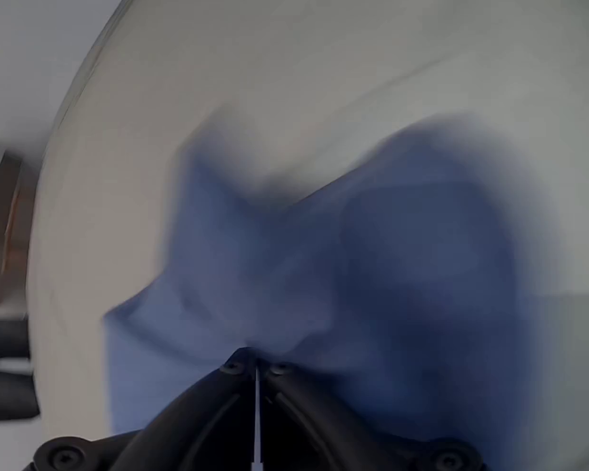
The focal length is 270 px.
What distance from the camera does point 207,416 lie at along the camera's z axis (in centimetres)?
6.1

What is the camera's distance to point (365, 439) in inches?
2.15

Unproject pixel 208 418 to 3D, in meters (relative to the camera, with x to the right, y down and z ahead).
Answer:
(-0.022, 0.051, 0.061)

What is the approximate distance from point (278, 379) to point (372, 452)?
0.041m

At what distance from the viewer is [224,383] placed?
0.253 feet

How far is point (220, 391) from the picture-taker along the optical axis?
0.073 meters

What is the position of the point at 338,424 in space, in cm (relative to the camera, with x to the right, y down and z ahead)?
(1.4, 5.0, 6.1)

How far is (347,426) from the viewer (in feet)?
0.197

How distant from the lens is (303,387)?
0.077 m

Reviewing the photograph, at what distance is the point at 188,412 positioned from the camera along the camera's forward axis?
60 millimetres

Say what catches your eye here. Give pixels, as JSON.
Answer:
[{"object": "blue shirt", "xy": [366, 273]}]

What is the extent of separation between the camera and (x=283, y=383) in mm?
81
